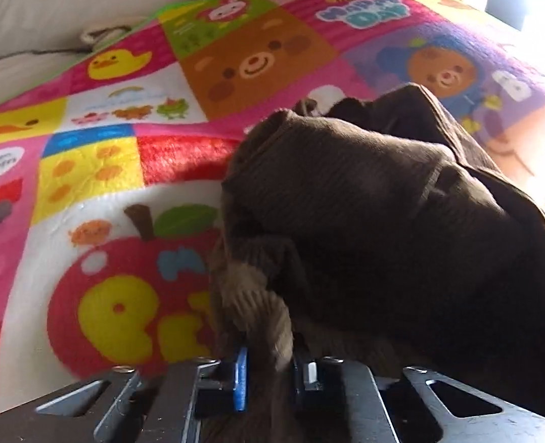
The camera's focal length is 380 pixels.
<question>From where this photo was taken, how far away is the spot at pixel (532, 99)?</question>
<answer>35.7 centimetres</answer>
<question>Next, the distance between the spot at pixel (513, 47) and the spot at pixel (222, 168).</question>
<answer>45.7 centimetres</answer>
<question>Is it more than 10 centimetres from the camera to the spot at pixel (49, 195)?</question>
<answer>yes</answer>
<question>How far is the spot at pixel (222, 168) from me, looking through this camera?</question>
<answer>30.3 centimetres</answer>
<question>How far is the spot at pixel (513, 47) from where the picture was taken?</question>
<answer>42.3 centimetres</answer>
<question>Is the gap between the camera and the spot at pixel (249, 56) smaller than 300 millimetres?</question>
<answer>no</answer>
